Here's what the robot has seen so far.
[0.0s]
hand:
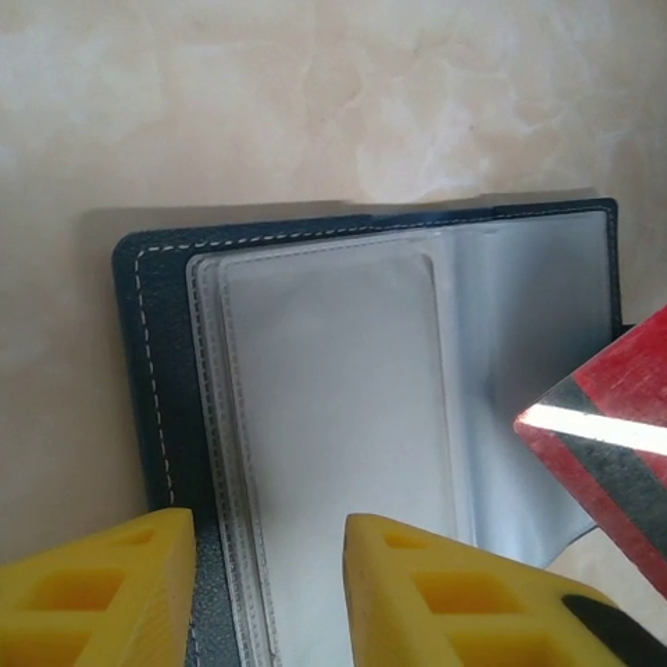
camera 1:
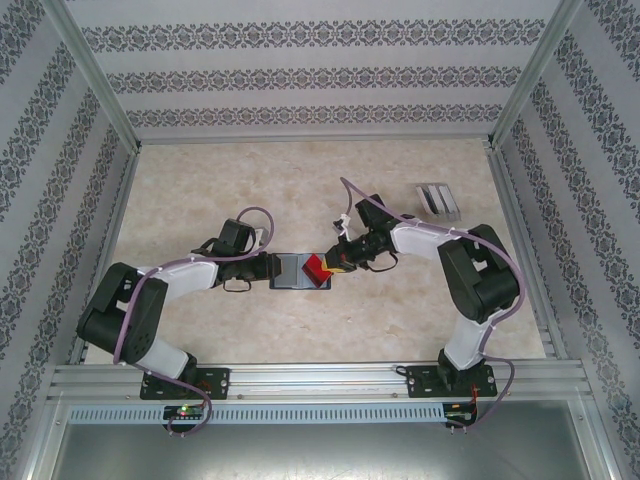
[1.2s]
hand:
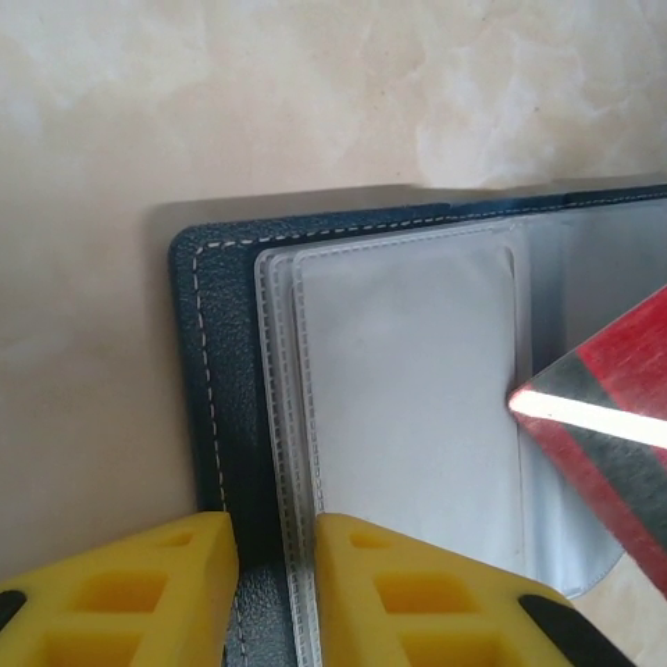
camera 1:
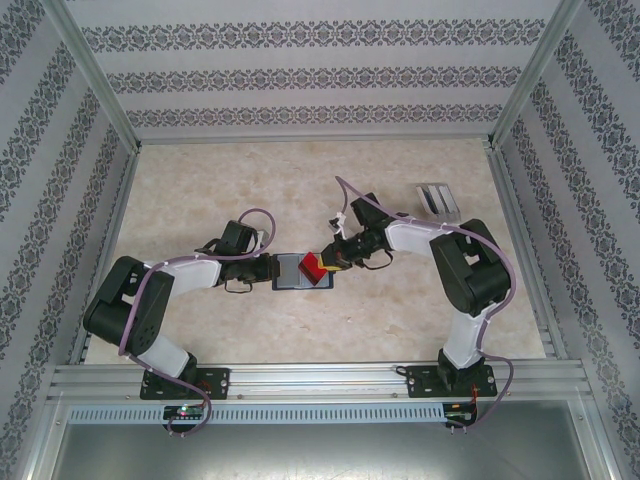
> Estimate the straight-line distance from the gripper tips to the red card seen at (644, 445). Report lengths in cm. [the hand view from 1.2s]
7.8 cm, roughly.
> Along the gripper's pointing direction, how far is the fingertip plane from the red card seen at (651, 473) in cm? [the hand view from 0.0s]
2.9 cm ahead.
